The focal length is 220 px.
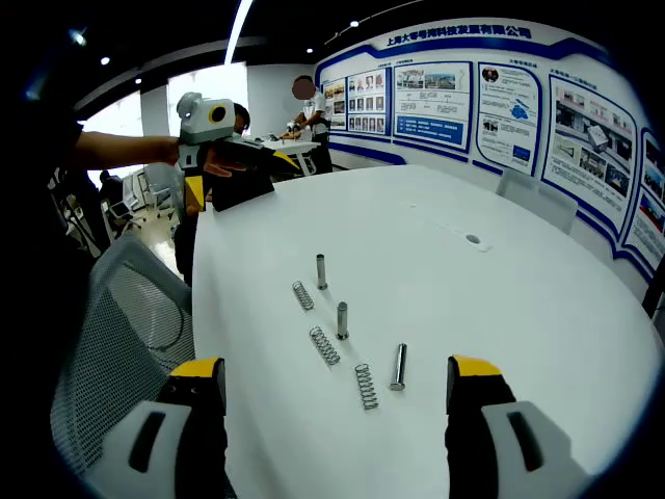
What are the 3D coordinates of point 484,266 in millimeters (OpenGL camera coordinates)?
(304, -19, -376)

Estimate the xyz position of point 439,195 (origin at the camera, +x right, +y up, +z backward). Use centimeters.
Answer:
(37.4, 22.4, -71.7)

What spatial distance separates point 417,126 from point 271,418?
9.757 ft

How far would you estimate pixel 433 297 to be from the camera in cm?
31.7

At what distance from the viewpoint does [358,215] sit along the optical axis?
0.564m

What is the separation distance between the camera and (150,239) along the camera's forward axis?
2170 mm

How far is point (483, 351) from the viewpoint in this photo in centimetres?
22.7

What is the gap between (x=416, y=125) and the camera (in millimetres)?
2275

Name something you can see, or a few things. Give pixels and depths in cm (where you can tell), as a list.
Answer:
- pins (343, 318): 24.3 cm
- mesh chair (136, 312)

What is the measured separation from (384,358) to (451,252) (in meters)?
0.292

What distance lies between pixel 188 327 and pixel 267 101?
4861 millimetres

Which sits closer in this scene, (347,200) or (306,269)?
(306,269)

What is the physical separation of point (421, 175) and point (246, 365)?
41.18 inches

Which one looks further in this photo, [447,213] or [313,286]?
[447,213]

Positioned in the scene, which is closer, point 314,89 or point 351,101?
point 314,89

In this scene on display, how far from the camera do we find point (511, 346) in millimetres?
222

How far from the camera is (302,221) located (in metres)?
0.539

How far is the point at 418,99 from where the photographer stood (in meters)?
2.041
